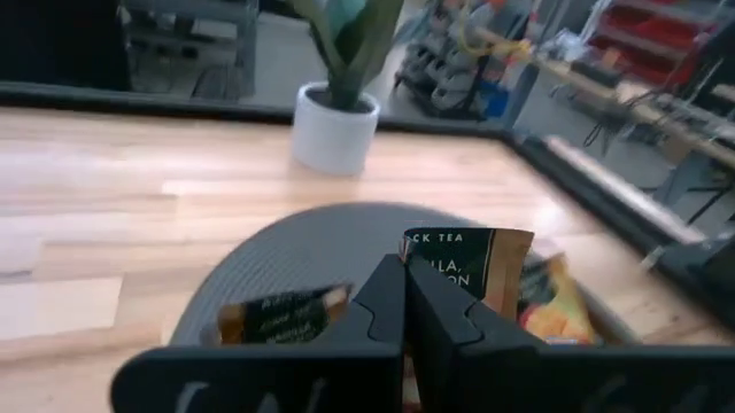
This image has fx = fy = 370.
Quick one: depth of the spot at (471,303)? The depth is 7.3 cm.
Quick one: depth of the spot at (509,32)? The depth is 236.1 cm.
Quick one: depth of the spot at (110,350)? The depth is 21.3 cm.
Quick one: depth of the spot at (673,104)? The depth is 171.9 cm.
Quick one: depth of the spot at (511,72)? The depth is 330.7 cm.
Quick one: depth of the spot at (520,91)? The depth is 269.8 cm.
